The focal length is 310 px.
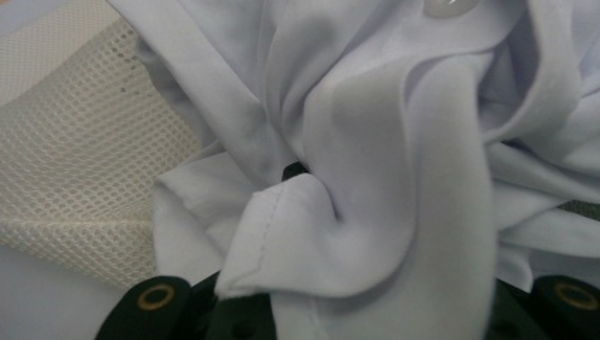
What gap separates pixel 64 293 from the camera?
15.4cm

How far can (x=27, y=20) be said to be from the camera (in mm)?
298

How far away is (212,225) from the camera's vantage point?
0.14 metres

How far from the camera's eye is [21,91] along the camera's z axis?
9.32 inches

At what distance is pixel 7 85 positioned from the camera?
23.8 cm

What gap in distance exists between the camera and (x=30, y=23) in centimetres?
29.4

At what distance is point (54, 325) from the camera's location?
0.486 ft

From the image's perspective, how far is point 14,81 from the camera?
241 millimetres

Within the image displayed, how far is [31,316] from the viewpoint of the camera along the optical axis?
150 millimetres
